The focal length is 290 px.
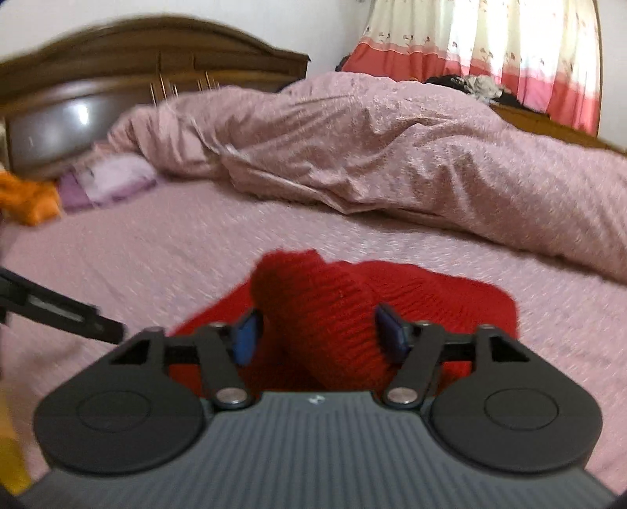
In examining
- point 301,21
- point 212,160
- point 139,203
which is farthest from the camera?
point 301,21

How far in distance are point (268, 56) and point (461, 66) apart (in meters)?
1.703

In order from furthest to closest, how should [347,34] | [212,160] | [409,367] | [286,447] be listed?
1. [347,34]
2. [212,160]
3. [409,367]
4. [286,447]

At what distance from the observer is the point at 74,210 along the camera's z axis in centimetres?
51.3

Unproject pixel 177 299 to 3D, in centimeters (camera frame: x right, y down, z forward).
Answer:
(-16.2, 6.8, 30.5)

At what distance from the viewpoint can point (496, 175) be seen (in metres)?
0.406

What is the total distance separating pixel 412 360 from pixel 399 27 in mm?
2775

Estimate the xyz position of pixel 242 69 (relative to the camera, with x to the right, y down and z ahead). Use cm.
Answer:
(-43.0, -99.0, 143.7)

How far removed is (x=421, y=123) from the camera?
500 millimetres

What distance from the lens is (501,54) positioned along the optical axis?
175.9cm

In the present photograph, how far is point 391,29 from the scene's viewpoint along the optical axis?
78.81 inches

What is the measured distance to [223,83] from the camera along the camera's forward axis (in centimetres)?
131.5

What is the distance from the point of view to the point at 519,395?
1.85 inches

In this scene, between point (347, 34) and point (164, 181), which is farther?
point (347, 34)

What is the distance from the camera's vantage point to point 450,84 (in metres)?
1.901

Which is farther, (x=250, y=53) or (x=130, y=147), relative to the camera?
(x=250, y=53)

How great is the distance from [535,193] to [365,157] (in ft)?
1.049

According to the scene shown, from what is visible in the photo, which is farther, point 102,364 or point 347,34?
point 347,34

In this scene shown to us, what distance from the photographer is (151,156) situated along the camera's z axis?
28.44 inches

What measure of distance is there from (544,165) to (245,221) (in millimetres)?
554

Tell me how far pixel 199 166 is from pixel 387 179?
1.557ft

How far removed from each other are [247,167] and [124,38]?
99.9 cm

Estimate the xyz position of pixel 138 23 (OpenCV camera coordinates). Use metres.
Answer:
(-0.765, -0.932, 0.800)
